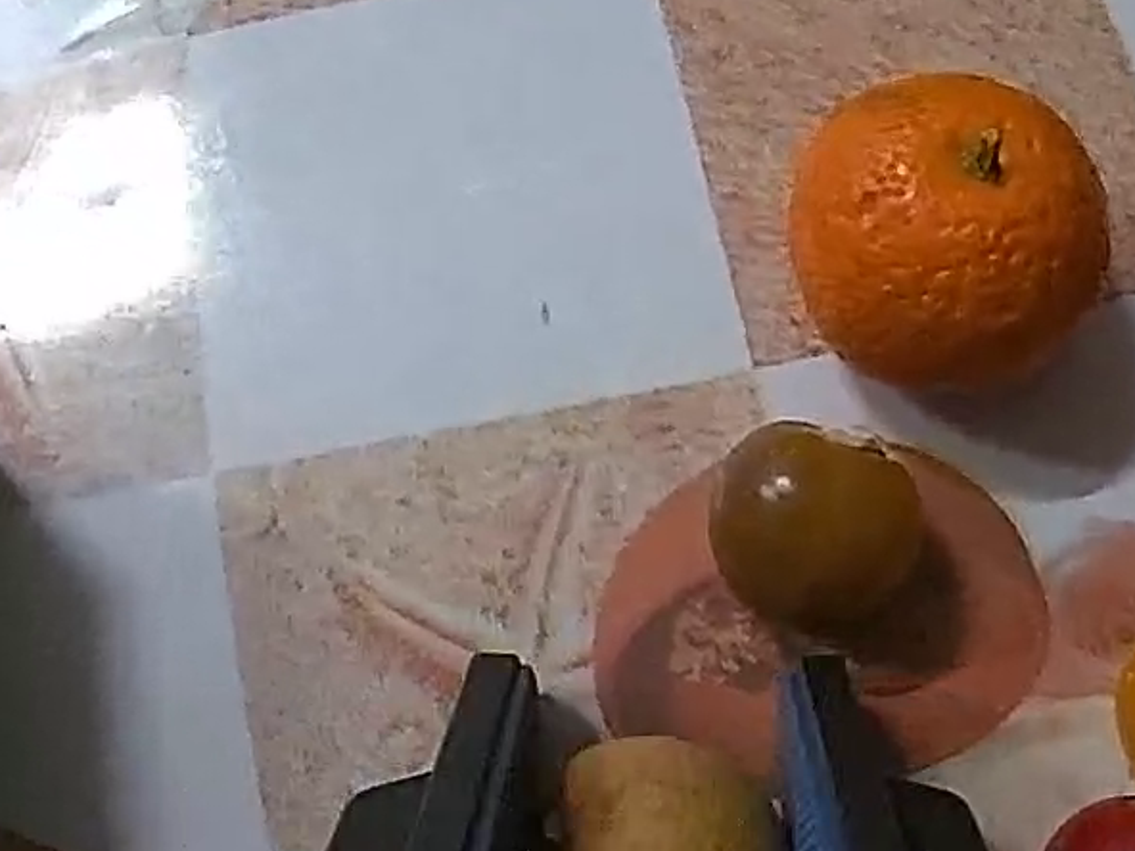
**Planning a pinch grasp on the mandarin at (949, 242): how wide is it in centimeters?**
That'd be about 3.4 cm.

